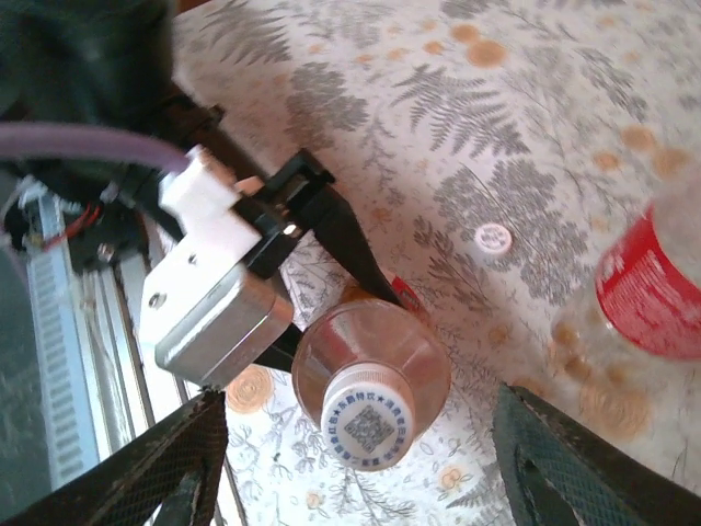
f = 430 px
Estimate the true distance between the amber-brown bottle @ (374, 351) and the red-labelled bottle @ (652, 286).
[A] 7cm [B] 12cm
B

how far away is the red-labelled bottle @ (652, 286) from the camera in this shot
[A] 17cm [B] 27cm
A

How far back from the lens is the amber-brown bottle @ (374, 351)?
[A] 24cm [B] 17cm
B

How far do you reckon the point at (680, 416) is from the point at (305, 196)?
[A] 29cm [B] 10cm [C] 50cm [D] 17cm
A

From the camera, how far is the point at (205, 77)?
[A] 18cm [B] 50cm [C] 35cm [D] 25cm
B

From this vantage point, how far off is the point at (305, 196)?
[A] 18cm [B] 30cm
A

